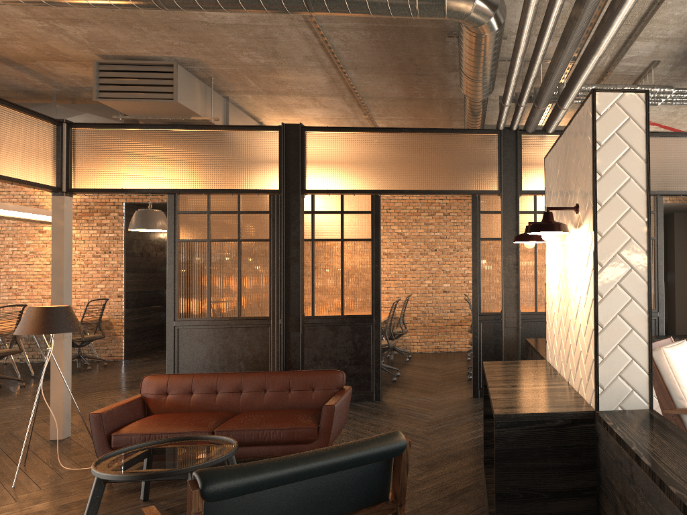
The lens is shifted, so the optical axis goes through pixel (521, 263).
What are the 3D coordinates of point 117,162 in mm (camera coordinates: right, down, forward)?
(-3546, -883, 4901)

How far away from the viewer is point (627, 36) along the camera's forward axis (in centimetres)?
408

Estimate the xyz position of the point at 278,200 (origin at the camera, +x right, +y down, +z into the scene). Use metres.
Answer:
(-2.62, -0.68, 6.02)

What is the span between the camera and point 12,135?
4314 millimetres

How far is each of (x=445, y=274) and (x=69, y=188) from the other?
575cm

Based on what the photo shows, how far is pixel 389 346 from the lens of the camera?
7.12 m

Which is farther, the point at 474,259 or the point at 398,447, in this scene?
the point at 474,259

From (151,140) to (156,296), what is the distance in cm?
662

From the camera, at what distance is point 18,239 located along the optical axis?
9.20 meters

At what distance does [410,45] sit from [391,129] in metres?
1.07

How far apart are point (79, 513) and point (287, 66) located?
11.2 ft

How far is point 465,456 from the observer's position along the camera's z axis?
419 cm

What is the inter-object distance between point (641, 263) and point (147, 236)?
34.8 feet

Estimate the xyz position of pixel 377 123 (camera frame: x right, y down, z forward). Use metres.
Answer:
(-1.63, -1.59, 6.33)

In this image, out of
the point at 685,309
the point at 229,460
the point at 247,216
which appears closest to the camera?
the point at 229,460

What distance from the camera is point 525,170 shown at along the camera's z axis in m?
5.27

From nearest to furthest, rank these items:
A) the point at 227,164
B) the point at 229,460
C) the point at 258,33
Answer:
1. the point at 229,460
2. the point at 258,33
3. the point at 227,164

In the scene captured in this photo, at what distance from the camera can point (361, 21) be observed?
3794mm

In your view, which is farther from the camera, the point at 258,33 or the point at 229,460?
the point at 258,33

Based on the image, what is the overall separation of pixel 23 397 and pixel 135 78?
449 cm

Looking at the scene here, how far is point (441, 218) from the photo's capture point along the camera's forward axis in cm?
992

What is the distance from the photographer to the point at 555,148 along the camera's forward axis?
124 inches

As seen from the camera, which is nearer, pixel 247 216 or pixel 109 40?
pixel 109 40
